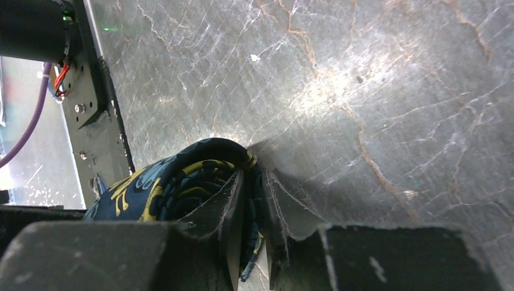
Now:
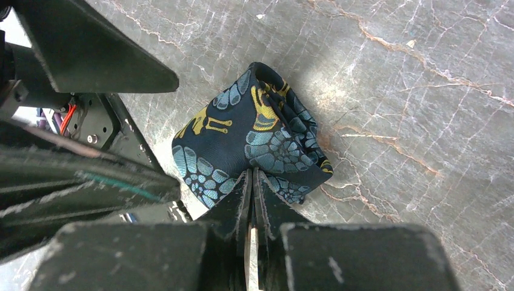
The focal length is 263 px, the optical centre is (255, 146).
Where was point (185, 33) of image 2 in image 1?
[176, 35]
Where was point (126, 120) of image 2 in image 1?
[112, 102]
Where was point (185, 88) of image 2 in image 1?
[166, 101]
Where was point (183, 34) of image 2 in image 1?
[174, 35]
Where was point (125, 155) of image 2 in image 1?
[107, 136]
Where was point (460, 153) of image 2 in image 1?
out of view
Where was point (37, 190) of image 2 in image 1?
moved
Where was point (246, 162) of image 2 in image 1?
moved
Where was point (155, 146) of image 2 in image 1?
[132, 143]
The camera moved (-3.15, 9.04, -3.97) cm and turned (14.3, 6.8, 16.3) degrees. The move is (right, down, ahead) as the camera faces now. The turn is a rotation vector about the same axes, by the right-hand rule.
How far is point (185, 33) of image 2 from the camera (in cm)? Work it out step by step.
In image 1: (176, 35)
Lens distortion: small
With the camera's turn undone = (176, 35) rotated by (-14.3, -6.8, -16.3) degrees = (128, 132)
Parallax in y = 132 - 33 = 99 px
Pixels from centre = 132 - 146 = -14 px
Depth = (focal length * move down - pixels from centre * move ahead) / parallax = (263 * 9.04 - (-14) * (-3.97)) / 99 = (2377.52 - 55.58) / 99 = 2321.94 / 99 = 23.5 cm
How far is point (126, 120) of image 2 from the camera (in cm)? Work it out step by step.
In image 1: (112, 102)
Lens distortion: small
With the camera's turn undone = (112, 102) rotated by (-14.3, -6.8, -16.3) degrees = (70, 217)
Parallax in y = 217 - 120 = 97 px
Pixels from centre = 217 - 146 = 71 px
Depth = (focal length * move down - pixels from centre * move ahead) / parallax = (263 * 9.04 - 71 * (-3.97)) / 97 = (2377.52 - (-281.87)) / 97 = 2659.39 / 97 = 27.4 cm
